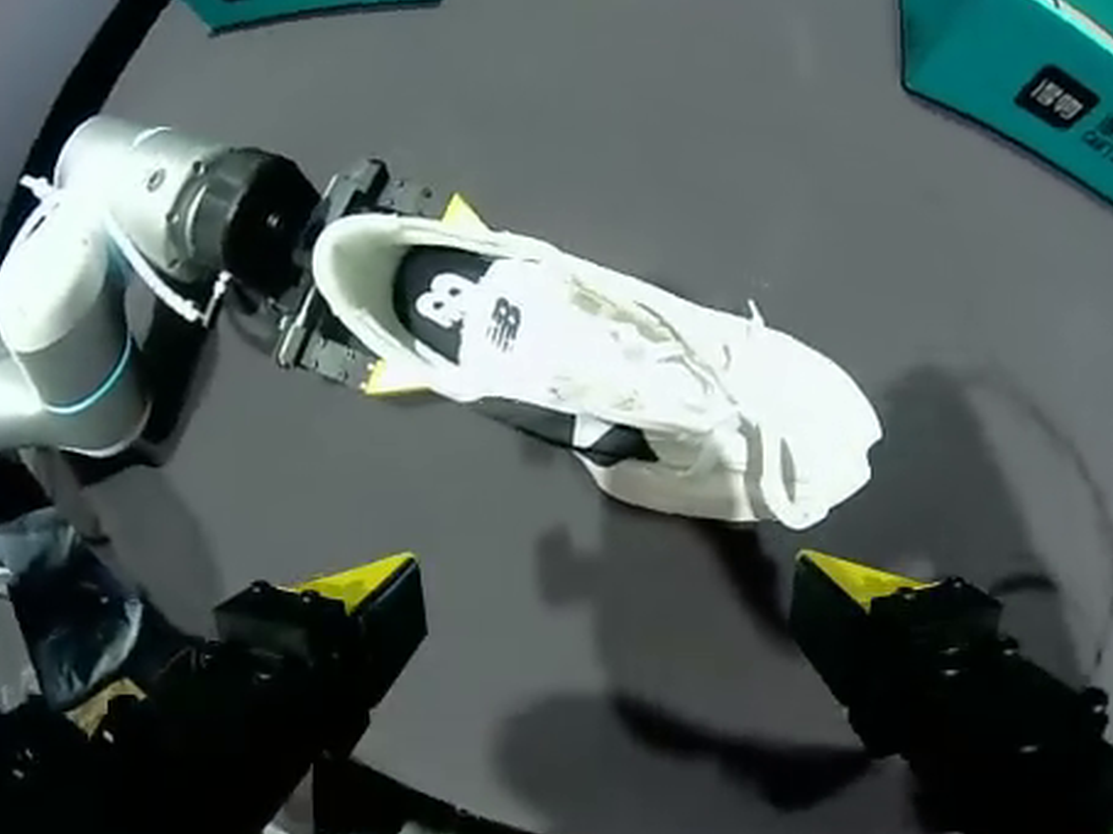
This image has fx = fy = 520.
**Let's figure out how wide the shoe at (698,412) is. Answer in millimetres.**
Something like 80 mm.

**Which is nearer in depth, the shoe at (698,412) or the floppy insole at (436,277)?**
The shoe, I think.

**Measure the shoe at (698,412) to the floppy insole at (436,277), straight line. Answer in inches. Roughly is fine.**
They're about 6 in apart.

